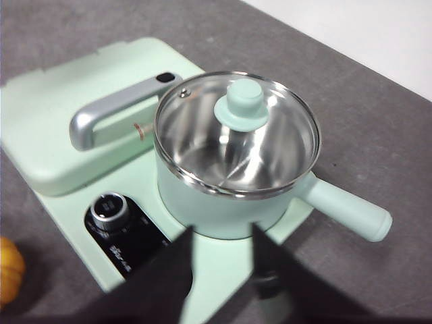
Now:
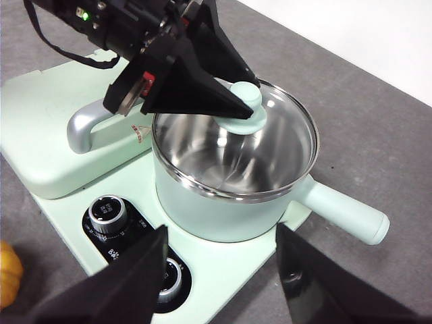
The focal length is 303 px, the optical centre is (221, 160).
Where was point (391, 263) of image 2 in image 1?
[394, 260]
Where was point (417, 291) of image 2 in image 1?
[420, 289]
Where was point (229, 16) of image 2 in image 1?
[230, 14]
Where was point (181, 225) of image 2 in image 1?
[183, 222]
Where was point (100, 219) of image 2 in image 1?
[102, 216]
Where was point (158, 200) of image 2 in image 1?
[160, 197]
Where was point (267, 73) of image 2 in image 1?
[269, 71]
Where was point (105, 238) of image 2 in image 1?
[107, 235]
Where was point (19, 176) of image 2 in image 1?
[21, 174]
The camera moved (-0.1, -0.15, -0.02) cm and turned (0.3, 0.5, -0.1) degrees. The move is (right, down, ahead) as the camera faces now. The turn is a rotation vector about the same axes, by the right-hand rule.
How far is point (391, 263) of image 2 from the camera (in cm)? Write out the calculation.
Match in image 1: (394, 260)
Lens distortion: small
Without the rotation = (394, 260) rotated by (-0.3, -0.5, 0.1) degrees = (391, 262)
Disparity in y = 262 - 263 = -1 px, too small to triangulate
Depth ~ 38.1 cm
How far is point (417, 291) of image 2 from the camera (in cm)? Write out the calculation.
Match in image 1: (420, 289)
Lens distortion: small
Without the rotation = (420, 289) rotated by (-0.3, -0.5, 0.1) degrees = (416, 290)
Disparity in x = 416 - 417 = -1 px, too small to triangulate
Depth ~ 36.1 cm
